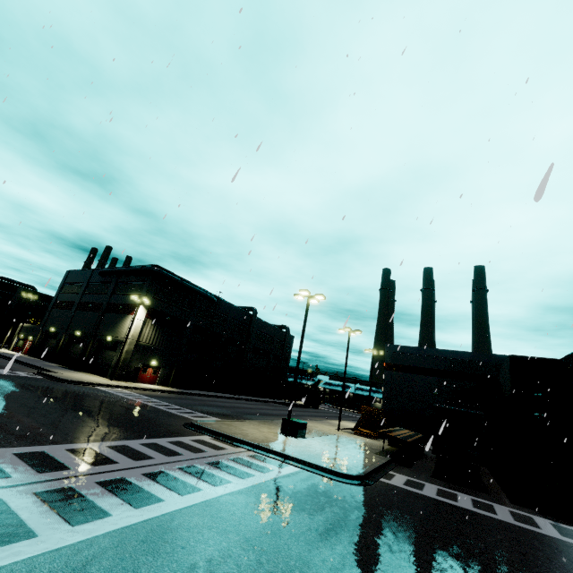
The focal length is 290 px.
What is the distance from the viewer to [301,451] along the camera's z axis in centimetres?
1512

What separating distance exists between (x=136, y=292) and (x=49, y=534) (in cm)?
3684

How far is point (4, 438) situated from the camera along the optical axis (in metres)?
9.48

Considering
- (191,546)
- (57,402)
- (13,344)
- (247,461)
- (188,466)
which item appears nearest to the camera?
(191,546)

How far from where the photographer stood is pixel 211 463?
1115 cm

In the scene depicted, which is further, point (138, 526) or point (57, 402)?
point (57, 402)

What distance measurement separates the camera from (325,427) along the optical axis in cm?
2844

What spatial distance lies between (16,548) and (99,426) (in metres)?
9.72

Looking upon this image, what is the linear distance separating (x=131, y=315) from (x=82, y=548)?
117ft

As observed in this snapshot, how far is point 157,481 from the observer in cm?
848

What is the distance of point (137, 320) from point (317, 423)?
24717 millimetres

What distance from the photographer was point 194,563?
522 cm

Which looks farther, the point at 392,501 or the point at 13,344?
the point at 13,344

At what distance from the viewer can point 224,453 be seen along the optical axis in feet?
42.3

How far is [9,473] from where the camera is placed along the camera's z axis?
7.20 m

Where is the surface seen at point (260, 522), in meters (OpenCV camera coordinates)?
(-0.65, 5.96, 7.24)

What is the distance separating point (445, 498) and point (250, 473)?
29.4 ft

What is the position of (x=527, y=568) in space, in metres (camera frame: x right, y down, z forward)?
(6.40, 7.49, 7.60)

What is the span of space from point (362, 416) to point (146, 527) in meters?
27.6

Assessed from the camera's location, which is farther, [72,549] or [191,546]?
[191,546]

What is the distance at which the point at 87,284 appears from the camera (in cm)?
4528

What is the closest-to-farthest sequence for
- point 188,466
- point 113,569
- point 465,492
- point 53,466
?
1. point 113,569
2. point 53,466
3. point 188,466
4. point 465,492

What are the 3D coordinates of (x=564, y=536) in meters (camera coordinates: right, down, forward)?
(10.45, 9.41, 10.77)
